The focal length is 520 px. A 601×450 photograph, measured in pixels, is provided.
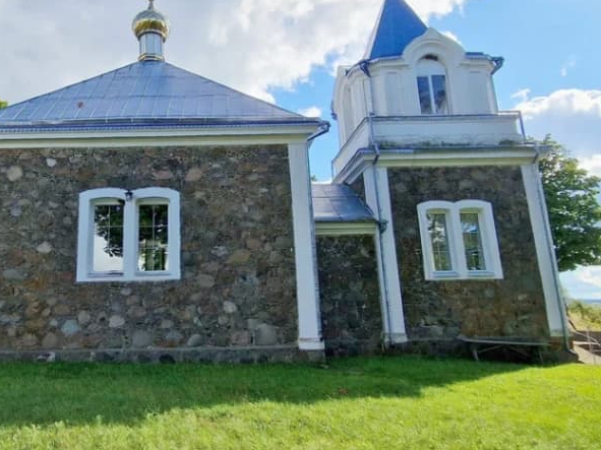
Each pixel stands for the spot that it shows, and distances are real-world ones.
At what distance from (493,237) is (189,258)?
6.61 m

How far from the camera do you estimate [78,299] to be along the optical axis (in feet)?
26.9

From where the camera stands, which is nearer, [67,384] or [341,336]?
[67,384]

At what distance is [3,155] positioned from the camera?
842 centimetres

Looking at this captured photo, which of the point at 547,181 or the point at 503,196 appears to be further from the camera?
the point at 547,181

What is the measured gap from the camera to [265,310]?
8.65 meters

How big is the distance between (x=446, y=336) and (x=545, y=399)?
14.1 feet

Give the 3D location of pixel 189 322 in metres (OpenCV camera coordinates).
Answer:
(-1.84, 1.59, 8.43)

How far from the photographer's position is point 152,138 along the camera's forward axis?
881 cm

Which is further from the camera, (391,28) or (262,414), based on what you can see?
(391,28)

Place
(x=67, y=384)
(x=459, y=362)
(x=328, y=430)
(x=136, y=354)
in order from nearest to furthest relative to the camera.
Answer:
(x=328, y=430)
(x=67, y=384)
(x=136, y=354)
(x=459, y=362)

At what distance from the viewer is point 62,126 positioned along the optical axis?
27.8 ft

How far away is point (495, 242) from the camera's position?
11.6 m

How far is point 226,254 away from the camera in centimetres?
869

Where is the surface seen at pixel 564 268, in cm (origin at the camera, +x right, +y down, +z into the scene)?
(1086, 175, 2343)

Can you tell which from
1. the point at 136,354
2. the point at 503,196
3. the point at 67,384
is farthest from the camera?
the point at 503,196

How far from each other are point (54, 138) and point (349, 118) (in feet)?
27.1

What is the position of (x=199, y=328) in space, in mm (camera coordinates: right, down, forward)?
(-1673, 1681, 8432)

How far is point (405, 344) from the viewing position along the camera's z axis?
420 inches

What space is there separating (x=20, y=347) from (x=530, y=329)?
382 inches

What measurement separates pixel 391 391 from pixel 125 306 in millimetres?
4329

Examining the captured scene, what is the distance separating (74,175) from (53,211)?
0.73 metres

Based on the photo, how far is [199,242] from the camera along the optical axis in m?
8.66
